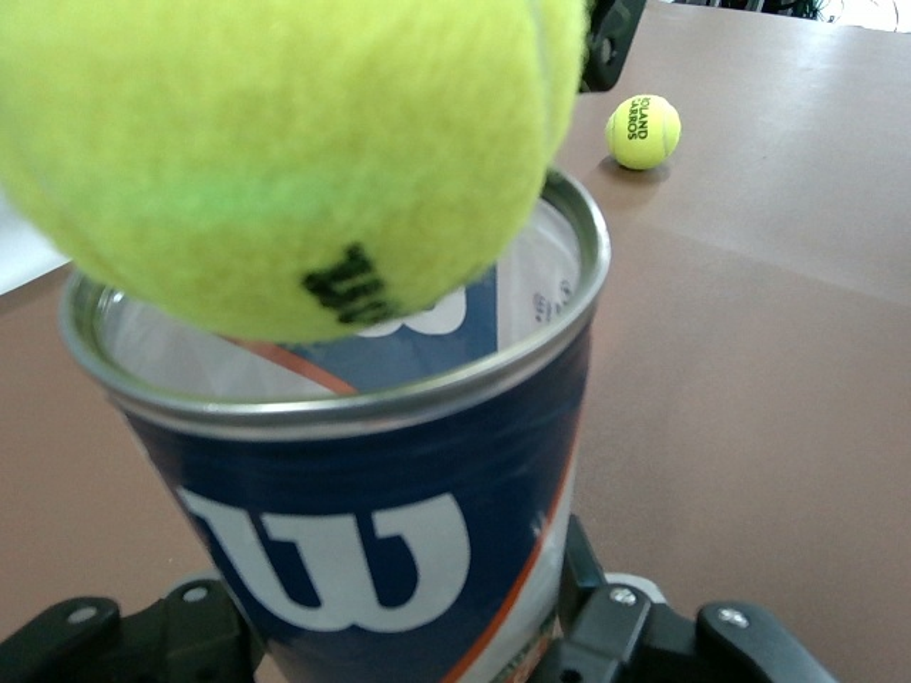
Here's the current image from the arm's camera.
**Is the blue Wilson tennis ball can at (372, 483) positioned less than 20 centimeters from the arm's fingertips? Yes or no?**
Yes.

